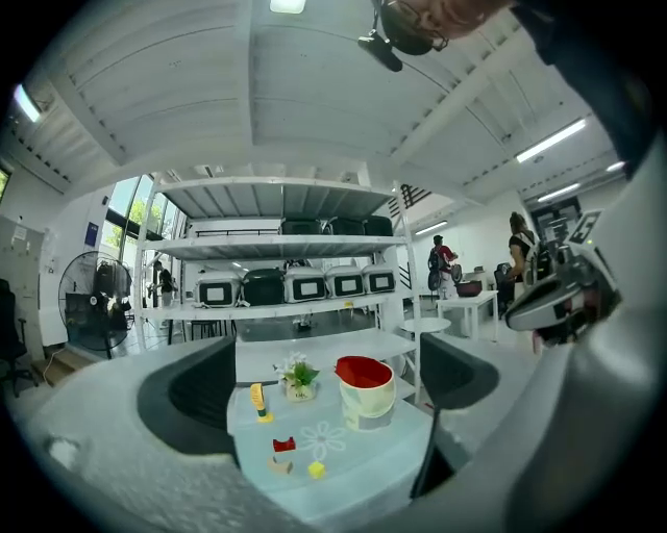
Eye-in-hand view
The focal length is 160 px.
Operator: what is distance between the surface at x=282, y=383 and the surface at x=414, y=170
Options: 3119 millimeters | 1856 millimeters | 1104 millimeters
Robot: 3119 millimeters
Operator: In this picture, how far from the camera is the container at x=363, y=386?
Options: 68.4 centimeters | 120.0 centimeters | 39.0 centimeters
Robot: 39.0 centimeters
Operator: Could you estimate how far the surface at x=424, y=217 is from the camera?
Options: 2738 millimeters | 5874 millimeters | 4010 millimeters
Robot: 4010 millimeters
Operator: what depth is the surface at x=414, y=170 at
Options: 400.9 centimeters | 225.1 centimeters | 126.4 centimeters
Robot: 225.1 centimeters
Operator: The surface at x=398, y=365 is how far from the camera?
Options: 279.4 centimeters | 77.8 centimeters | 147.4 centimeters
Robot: 147.4 centimeters
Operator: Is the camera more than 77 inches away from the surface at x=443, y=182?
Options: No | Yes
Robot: Yes
